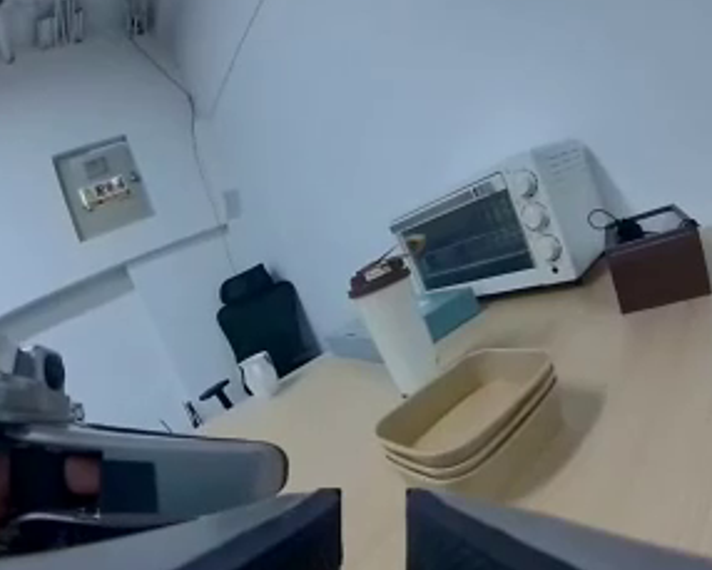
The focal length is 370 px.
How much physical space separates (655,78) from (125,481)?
95.2 centimetres

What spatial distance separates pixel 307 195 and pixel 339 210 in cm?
24.7

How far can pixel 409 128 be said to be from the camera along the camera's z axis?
3.677 feet

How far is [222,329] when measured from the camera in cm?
229.4

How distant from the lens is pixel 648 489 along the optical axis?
19.3cm

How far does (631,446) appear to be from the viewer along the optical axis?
0.778 feet

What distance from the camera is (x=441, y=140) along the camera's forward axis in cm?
104.5

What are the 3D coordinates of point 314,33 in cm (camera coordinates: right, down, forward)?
(-15.8, -94.1, 127.0)

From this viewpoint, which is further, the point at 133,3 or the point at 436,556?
the point at 133,3

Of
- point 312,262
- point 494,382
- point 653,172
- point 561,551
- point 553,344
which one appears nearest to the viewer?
point 561,551

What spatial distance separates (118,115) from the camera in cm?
219.3

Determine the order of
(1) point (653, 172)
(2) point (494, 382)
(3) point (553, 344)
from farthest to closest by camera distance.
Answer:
(1) point (653, 172) → (3) point (553, 344) → (2) point (494, 382)

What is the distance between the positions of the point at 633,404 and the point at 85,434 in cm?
39.0

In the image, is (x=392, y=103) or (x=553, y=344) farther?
(x=392, y=103)

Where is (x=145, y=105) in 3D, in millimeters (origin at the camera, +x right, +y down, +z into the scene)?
(-1446, -1244, 2294)

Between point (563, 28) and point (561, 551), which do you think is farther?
point (563, 28)

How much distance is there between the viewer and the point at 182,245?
2.371 meters

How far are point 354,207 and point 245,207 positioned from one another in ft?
3.614

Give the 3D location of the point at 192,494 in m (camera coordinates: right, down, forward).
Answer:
(-0.062, 0.077, 0.123)

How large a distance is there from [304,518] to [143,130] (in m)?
2.839

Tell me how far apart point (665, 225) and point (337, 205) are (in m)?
1.238

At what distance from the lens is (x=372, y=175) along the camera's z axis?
1335 millimetres

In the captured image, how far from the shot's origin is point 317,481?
393 mm
